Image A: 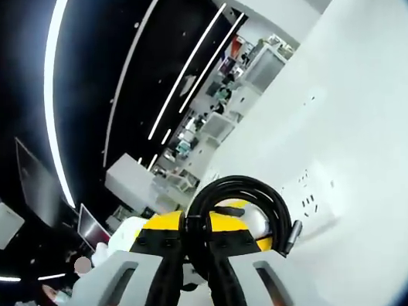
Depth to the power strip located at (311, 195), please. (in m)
approximately 0.15 m
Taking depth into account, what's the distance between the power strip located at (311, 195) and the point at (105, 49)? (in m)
approximately 2.86 m
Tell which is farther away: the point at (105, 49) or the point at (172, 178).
the point at (172, 178)
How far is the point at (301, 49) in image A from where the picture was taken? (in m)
approximately 0.60 m
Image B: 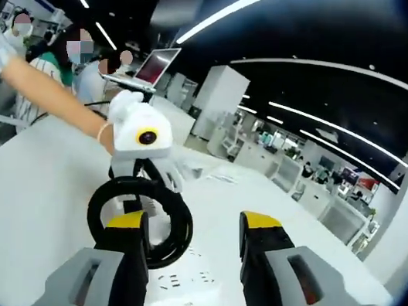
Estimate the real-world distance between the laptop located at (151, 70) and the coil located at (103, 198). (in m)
approximately 0.84 m
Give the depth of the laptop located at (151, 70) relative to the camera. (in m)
approximately 0.76 m
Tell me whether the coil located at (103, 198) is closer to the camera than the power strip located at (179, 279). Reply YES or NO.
YES
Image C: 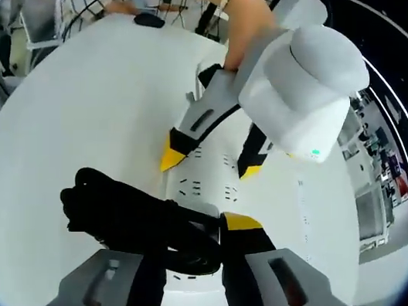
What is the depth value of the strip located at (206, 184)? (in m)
approximately 0.19 m
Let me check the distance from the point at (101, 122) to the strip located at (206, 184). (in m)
approximately 0.16 m
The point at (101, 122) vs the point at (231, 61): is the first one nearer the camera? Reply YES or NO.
NO
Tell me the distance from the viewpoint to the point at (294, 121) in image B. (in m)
approximately 4.64 m
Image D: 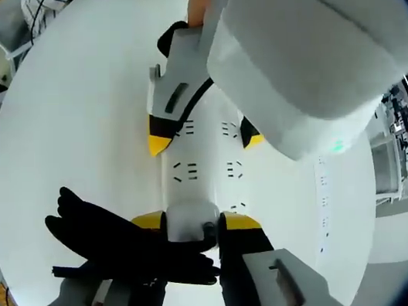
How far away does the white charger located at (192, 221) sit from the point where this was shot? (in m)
approximately 0.10 m
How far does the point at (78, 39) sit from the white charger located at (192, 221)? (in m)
approximately 0.33 m
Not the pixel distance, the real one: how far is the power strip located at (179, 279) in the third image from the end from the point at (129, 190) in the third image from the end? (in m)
approximately 0.12 m
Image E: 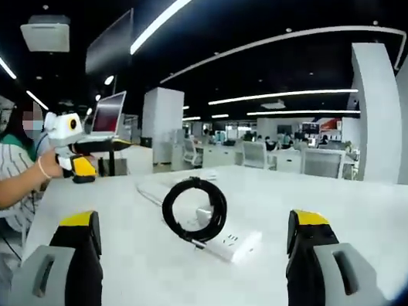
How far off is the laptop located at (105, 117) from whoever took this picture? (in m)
approximately 0.82 m
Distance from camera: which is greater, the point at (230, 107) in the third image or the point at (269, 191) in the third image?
the point at (269, 191) in the third image
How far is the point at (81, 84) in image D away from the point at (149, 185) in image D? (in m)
approximately 0.16 m
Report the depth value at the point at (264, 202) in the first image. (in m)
approximately 0.13 m
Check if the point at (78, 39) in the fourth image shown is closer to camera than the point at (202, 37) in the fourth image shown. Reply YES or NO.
NO
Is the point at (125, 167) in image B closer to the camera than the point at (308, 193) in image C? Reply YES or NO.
YES
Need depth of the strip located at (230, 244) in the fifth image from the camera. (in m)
approximately 0.23 m
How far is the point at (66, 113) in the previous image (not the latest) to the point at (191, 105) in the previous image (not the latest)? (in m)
approximately 0.17 m
